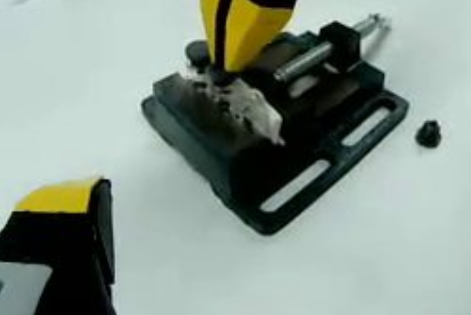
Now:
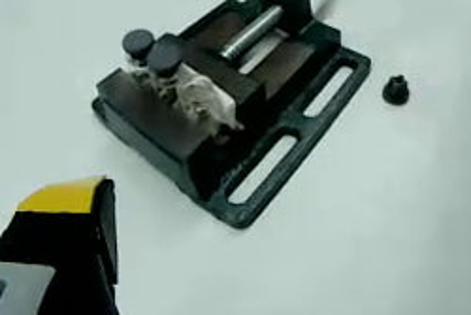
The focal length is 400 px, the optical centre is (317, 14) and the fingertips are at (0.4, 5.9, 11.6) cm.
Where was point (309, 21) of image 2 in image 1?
[357, 61]
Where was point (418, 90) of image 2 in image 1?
[449, 136]
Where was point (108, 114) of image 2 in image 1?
[158, 113]
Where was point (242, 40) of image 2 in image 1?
[294, 67]
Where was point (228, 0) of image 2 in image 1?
[284, 33]
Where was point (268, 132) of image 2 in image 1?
[306, 153]
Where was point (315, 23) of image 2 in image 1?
[362, 63]
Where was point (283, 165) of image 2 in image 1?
[315, 184]
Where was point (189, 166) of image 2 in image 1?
[229, 171]
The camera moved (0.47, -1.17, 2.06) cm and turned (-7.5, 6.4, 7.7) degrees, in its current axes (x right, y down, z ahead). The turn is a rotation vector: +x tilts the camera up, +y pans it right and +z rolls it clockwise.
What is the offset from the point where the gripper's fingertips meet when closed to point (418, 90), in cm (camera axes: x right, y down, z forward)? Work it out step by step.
In image 1: (449, 136)
Lens distortion: too large to triangulate
Depth ≈ 26.4 cm
Right of the camera ≈ 6.9 cm
Down from the camera ≈ 5.2 cm
From the fingertips = (right, down, depth) - fingertips = (6.9, 5.2, 26.4) - (0.4, 5.9, 11.6) = (6.5, -0.7, 14.8) cm
Between the fingers? no
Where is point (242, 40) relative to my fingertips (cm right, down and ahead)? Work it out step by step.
In image 1: (294, 67)
Lens distortion: small
With the camera's turn undone = (294, 67) rotated by (7.5, -6.4, -7.7) degrees = (253, 20)
Disparity in y = 20 - 40 = -20 px
Pixels from centre = 20 - 14 = 6 px
Depth = (focal length · move down - pixels from centre · move ahead) / disparity = (400 · (-1.17) - 6 · 2.06) / (-20) = (-468 - 12.36) / (-20) = -480.36 / (-20) = 24.0 cm
Right of the camera = (x - centre x) · depth / focal length = (242 - 317) · 24.0 / 400 = -4.5 cm
Down from the camera = (y - centre y) · depth / focal length = (40 - 14) · 24.0 / 400 = 1.6 cm
From the fingertips = (right, down, depth) - fingertips = (-4.5, 1.6, 24.0) - (0.4, 5.9, 11.6) = (-4.9, -4.3, 12.4) cm
Between the fingers? no
